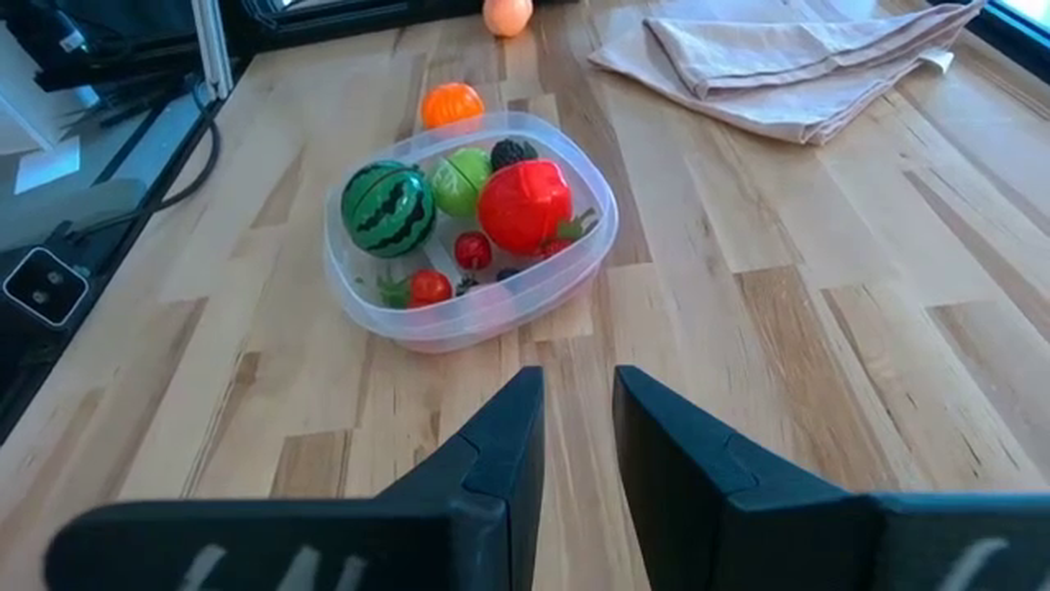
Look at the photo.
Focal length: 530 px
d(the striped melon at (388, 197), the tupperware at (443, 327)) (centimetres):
9
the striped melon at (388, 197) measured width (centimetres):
5
